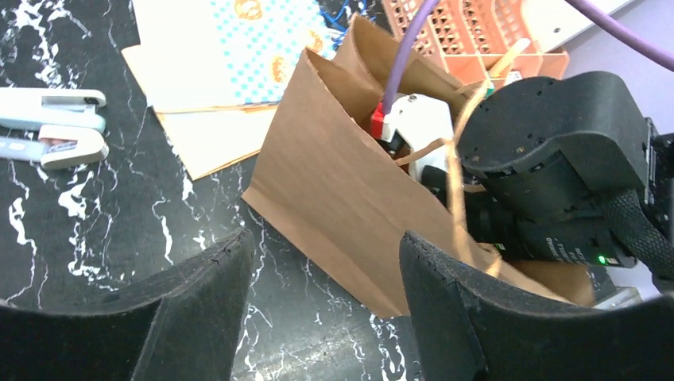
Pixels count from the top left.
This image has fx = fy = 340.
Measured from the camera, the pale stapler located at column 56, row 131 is 39.2 cm away.
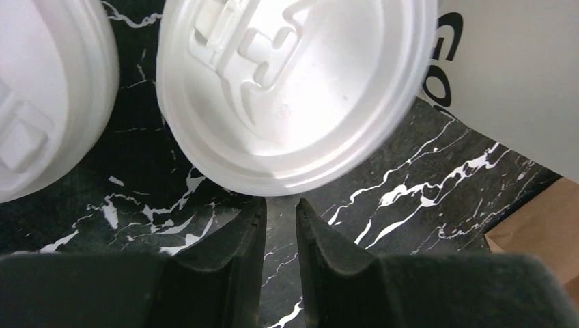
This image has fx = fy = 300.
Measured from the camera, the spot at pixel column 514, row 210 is 25.5 cm away.
